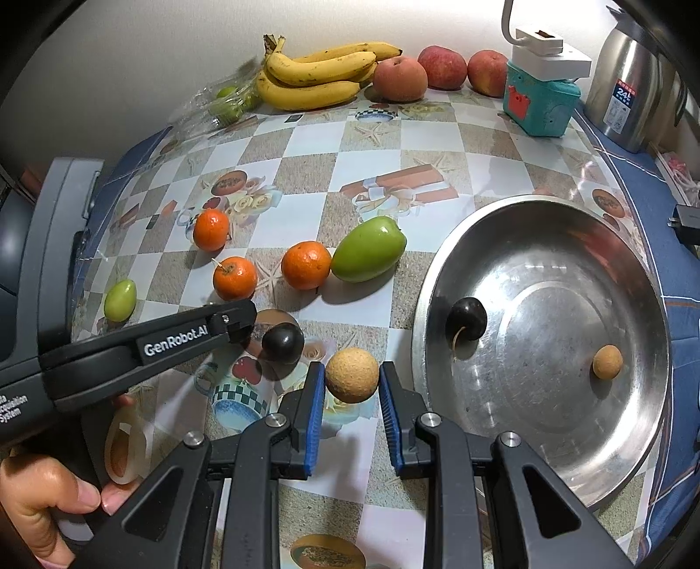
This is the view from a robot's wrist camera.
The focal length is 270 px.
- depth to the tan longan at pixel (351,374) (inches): 4.6
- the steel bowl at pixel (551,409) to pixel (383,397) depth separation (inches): 1.3
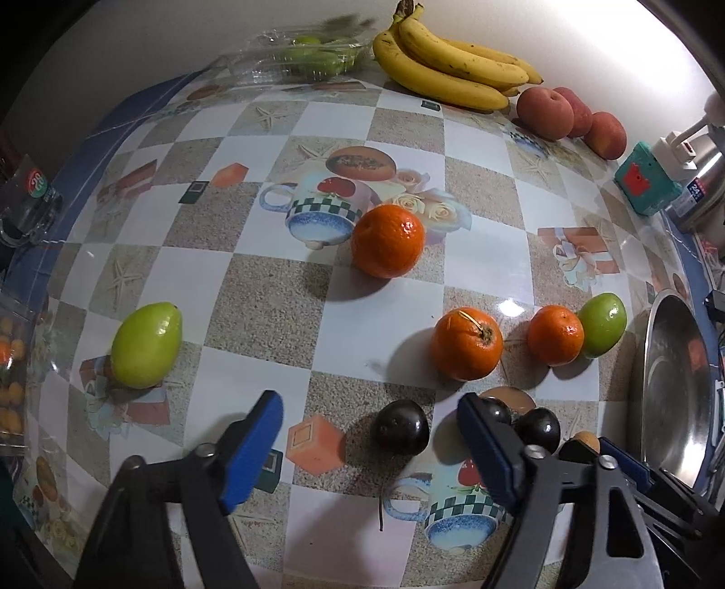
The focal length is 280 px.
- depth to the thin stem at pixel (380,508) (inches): 4.7
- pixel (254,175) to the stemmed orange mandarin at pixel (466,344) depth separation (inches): 2.4
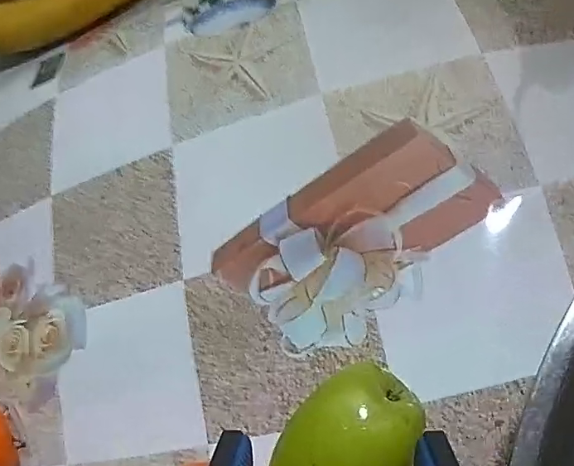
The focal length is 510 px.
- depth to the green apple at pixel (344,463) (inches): 4.7
